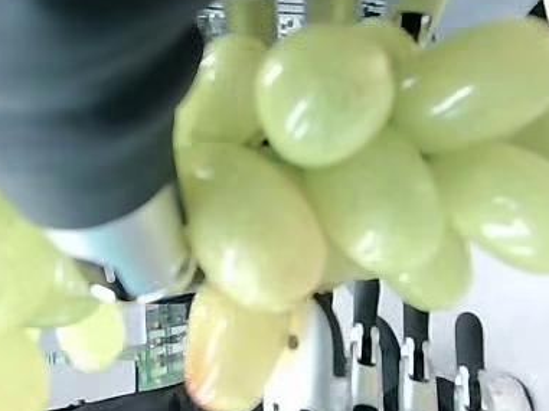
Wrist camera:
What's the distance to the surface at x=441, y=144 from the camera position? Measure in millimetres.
89 mm
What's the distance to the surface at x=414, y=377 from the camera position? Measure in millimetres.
222 mm
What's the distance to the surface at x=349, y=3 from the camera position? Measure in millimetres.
124 mm
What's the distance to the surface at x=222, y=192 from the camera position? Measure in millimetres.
83 mm
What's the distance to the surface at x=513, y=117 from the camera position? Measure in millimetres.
83 mm
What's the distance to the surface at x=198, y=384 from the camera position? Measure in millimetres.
107 mm
